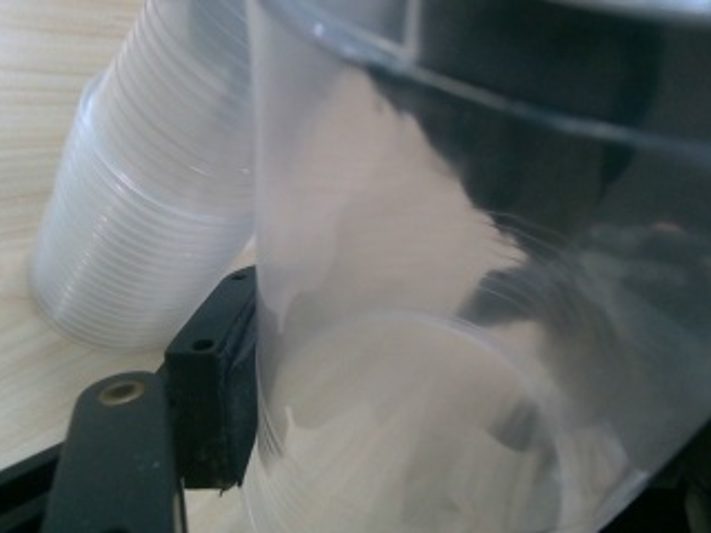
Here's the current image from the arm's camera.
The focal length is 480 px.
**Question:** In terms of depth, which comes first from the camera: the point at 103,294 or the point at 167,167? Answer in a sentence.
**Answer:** Of the point at 103,294 and the point at 167,167, the shallower in depth is the point at 167,167.

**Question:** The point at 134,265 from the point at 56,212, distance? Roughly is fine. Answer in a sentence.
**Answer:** The point at 134,265 and the point at 56,212 sit about 3 cm from each other.

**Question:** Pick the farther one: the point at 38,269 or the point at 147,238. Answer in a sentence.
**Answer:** Of the pair the point at 38,269 and the point at 147,238, the one farther out is the point at 38,269.

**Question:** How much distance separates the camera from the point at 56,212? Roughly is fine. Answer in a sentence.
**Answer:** From the lens, the point at 56,212 is about 17 cm away.

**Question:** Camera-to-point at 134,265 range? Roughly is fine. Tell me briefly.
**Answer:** The point at 134,265 sits 17 cm from the camera.

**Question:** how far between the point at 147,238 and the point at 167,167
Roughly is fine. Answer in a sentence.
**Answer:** The direct distance between the point at 147,238 and the point at 167,167 works out to 3 cm.

